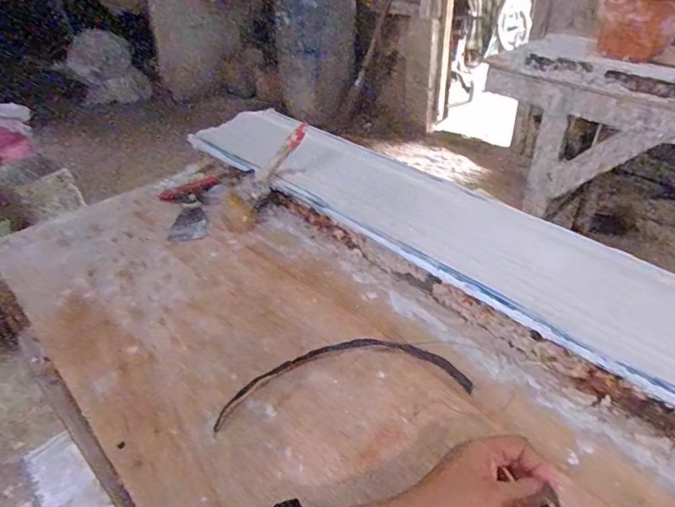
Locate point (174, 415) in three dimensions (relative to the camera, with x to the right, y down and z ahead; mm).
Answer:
(-168, 167, 485)

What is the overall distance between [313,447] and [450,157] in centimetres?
237.7

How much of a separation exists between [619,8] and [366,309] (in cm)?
105.6

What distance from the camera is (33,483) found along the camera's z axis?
121.6cm

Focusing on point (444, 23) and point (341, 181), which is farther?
point (444, 23)

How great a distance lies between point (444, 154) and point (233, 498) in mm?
2437

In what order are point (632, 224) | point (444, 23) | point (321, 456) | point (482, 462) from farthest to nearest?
point (444, 23), point (632, 224), point (321, 456), point (482, 462)

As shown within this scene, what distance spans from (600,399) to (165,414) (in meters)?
0.447

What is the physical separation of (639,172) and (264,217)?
6.169ft

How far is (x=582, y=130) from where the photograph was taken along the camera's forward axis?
4.251 feet

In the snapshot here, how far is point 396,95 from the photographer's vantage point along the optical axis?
9.133ft

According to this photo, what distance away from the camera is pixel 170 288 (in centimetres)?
62.4

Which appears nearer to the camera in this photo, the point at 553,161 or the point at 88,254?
the point at 88,254

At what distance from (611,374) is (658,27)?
3.388ft

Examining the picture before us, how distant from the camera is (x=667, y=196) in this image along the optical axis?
6.450 ft

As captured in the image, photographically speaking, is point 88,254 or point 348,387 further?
point 88,254

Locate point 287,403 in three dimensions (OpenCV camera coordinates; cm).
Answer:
(-5.2, 15.6, 49.0)

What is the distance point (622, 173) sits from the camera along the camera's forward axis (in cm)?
200.5

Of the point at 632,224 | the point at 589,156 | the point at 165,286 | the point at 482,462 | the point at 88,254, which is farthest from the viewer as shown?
the point at 632,224

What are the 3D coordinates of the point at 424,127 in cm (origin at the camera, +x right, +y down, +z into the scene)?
(51.4, -74.3, 278.0)

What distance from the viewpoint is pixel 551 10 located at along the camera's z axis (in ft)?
6.519

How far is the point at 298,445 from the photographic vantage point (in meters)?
0.453

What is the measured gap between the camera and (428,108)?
2788 millimetres
